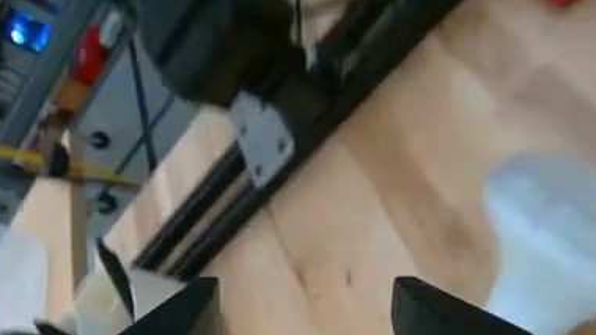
which is nearer, point (397, 162) or point (65, 195)
point (397, 162)
Let me know the depth of point (203, 41). I need it in inches. Number only.
13.2
Am I right that point (485, 238) is closer to the camera than point (91, 305), or not? True or false?
True
How much distance separates the camera from point (362, 110)? I need it in inches. Number only.
16.0
